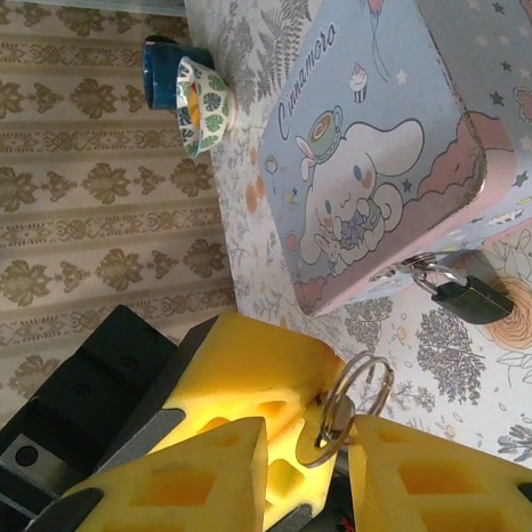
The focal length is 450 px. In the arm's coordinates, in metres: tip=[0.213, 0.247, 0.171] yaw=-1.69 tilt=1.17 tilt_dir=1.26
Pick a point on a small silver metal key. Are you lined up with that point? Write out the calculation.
Small silver metal key: pixel (324, 433)
Spot straight below the gripper: right of the picture
Offset right in the picture ≈ -0.007 m
Offset up in the picture ≈ -0.006 m
Picture right, in the arm's axes = (cos(yaw), sin(yaw)) = (cos(-1.69), sin(-1.69)) = (-0.119, -0.993)
Picture up, in the arm's axes = (-sin(yaw), cos(yaw)) = (0.993, -0.119)
Move = offset right × picture right + offset up × picture up = -0.007 × (-0.119, -0.993) + (-0.006) × (0.993, -0.119) = (-0.005, 0.008) m
New position = tip + move = (0.213, 0.247) + (-0.005, 0.008) = (0.208, 0.255) m
Distance to move = √((-0.005)² + 0.008²) = 0.009 m
Lined up (within 0.02 m)? 0.009 < 0.02, so yes
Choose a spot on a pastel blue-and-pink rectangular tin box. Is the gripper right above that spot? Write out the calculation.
Pastel blue-and-pink rectangular tin box: pixel (436, 121)
Spot straight below the gripper: right of the picture
Offset right in the picture ≈ -0.060 m
Offset up in the picture ≈ 0.067 m
Picture right, in the arm's axes = (cos(yaw), sin(yaw)) = (cos(-1.69), sin(-1.69)) = (-0.119, -0.993)
Picture up, in the arm's axes = (-sin(yaw), cos(yaw)) = (0.993, -0.119)
Move = offset right × picture right + offset up × picture up = -0.060 × (-0.119, -0.993) + 0.067 × (0.993, -0.119) = (0.074, 0.052) m
New position = tip + move = (0.213, 0.247) + (0.074, 0.052) = (0.287, 0.299) m
Distance to move = √(0.074² + 0.052²) = 0.090 m
Lined up (within 0.02 m)? 0.090 ≥ 0.02, so no
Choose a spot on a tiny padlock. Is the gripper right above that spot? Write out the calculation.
Tiny padlock: pixel (469, 298)
Spot straight below the gripper: right of the picture
Offset right in the picture ≈ -0.088 m
Offset up in the picture ≈ -0.016 m
Picture right, in the arm's axes = (cos(yaw), sin(yaw)) = (cos(-1.69), sin(-1.69)) = (-0.119, -0.993)
Picture up, in the arm's axes = (-sin(yaw), cos(yaw)) = (0.993, -0.119)
Move = offset right × picture right + offset up × picture up = -0.088 × (-0.119, -0.993) + (-0.016) × (0.993, -0.119) = (-0.005, 0.089) m
New position = tip + move = (0.213, 0.247) + (-0.005, 0.089) = (0.208, 0.336) m
Distance to move = √((-0.005)² + 0.089²) = 0.089 m
Lined up (within 0.02 m)? 0.089 ≥ 0.02, so no
